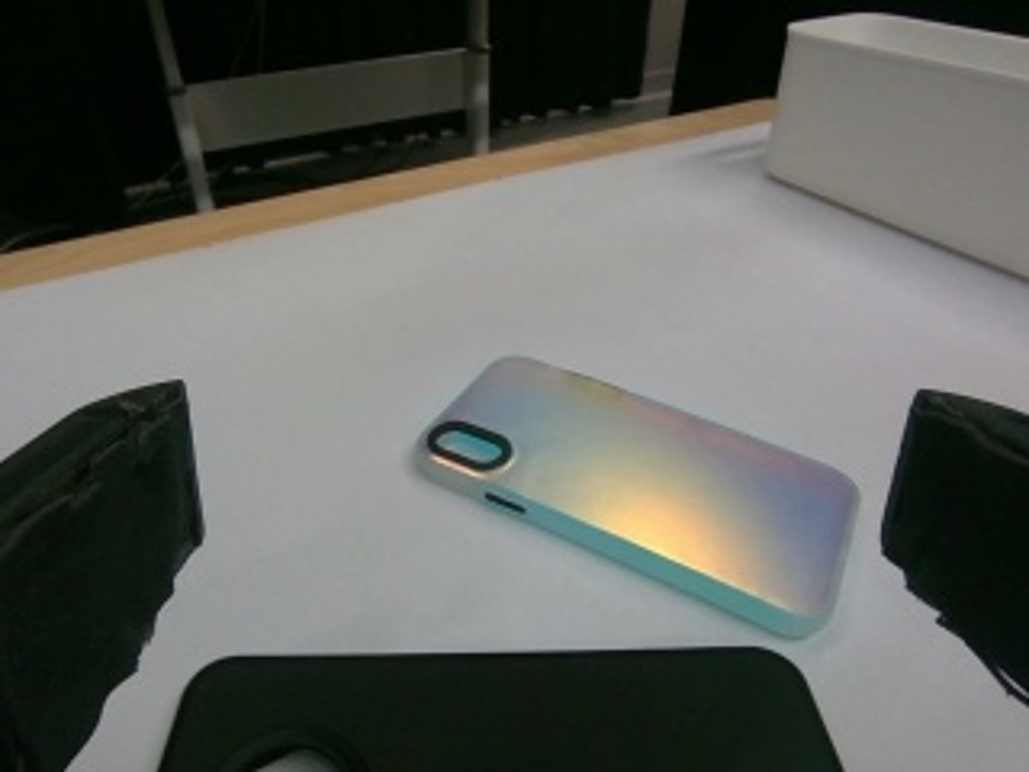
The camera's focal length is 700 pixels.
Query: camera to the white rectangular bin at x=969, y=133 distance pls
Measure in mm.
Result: approximately 364mm
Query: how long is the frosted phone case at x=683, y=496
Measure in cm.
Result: approximately 14.4cm
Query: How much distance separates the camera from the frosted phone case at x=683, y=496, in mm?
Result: approximately 240mm
